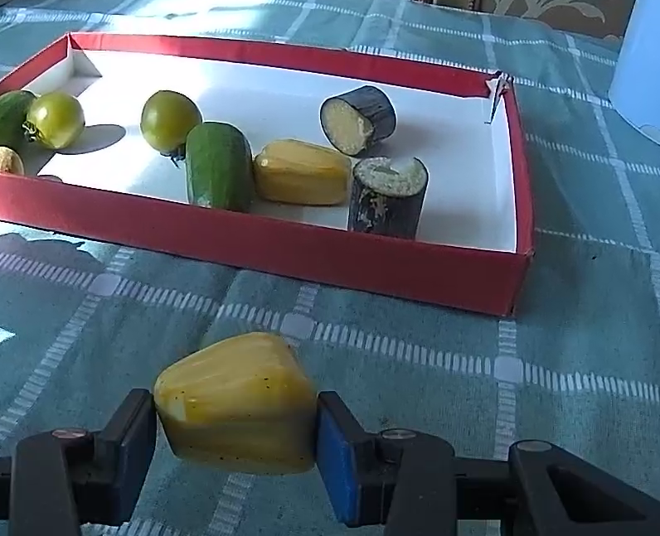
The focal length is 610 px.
Distance from camera: which is greater, the surface at (458,118) or the tray located at (279,248)?
1) the surface at (458,118)
2) the tray located at (279,248)
Answer:
1)
From where this photo was taken, how far away is the surface at (112,138)?
1) 21 centimetres
2) 8 centimetres
3) 35 centimetres
4) 13 centimetres
Answer:
3)
As seen in the photo, which lies farther from the camera: the surface at (539,497) or the surface at (340,295)?
1) the surface at (340,295)
2) the surface at (539,497)
Answer:
1)
I need to know which is nearer the camera, the surface at (477,117) or the surface at (211,7).
1) the surface at (211,7)
2) the surface at (477,117)
Answer:
2)
camera to the surface at (526,222) distance pls
1) 17 centimetres
2) 27 centimetres
3) 11 centimetres
Answer:
2)
How far from the surface at (458,118) is the tray located at (279,248)?
1) 9 centimetres
2) 42 centimetres
3) 90 centimetres
4) 19 centimetres
Answer:
4)
